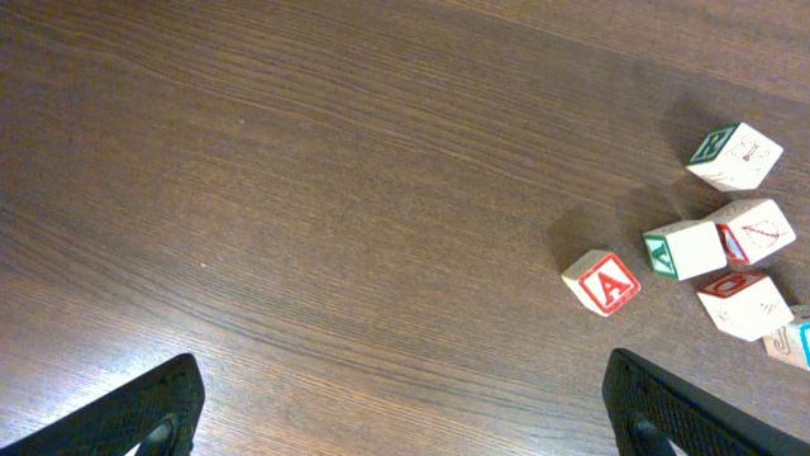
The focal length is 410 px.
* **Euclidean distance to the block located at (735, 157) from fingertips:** 266 mm.
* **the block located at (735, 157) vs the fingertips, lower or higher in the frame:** Higher.
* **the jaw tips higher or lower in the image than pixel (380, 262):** Lower.
